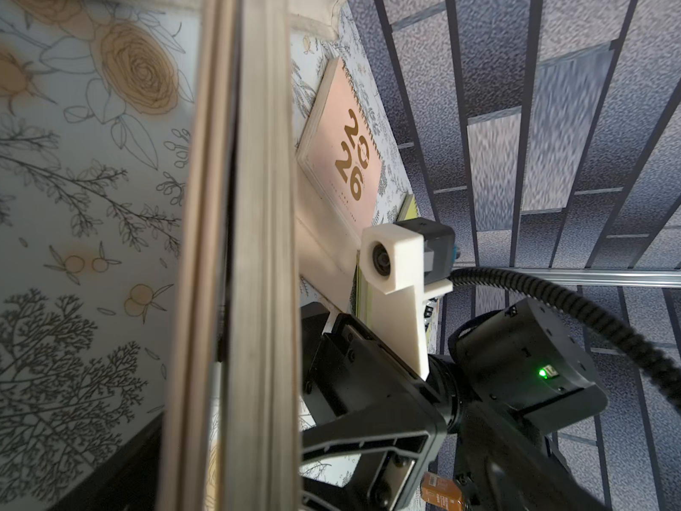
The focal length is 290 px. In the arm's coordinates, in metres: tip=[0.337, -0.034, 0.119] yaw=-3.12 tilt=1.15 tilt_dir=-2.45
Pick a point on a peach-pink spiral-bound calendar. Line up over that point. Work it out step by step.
Peach-pink spiral-bound calendar: at (339, 158)
Going straight down, the gripper lands at: (150, 375)
Offset right in the image ≈ 0.168 m
Offset up in the image ≈ 0.168 m
Image right, in the arm's axes = (cos(yaw), sin(yaw)) = (cos(-3.12), sin(-3.12)) = (-1.000, -0.022)
Image up, in the arm's axes = (-sin(yaw), cos(yaw)) = (0.022, -1.000)
Move = offset right × image right + offset up × image up = 0.168 × (-1.000, -0.022) + 0.168 × (0.022, -1.000) = (-0.164, -0.172) m
New position = tip + move = (0.337, -0.034) + (-0.164, -0.172) = (0.173, -0.206) m
Length of the move = √((-0.164)² + (-0.172)²) = 0.238 m
Lined up before the move (within 0.02 m)? 0.238 ≥ 0.02, so no
